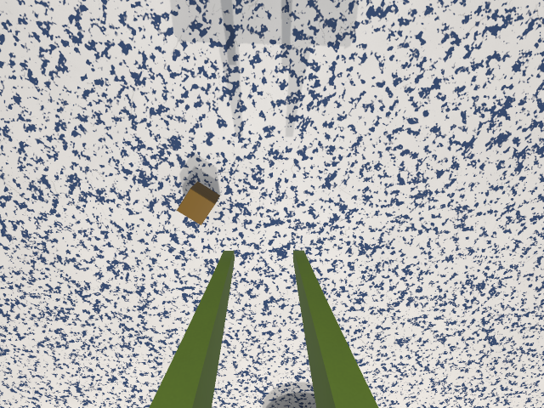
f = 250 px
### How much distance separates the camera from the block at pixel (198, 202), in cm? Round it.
21 centimetres, roughly.

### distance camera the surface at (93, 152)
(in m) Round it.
I'd say 0.22 metres.

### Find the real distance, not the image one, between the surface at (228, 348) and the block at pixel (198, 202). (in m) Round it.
It comes to 0.19 metres.

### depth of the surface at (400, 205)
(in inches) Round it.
I'd say 9 inches.

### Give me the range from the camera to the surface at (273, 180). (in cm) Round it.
It's 23 centimetres away.

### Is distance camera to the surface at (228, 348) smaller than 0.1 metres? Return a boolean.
false

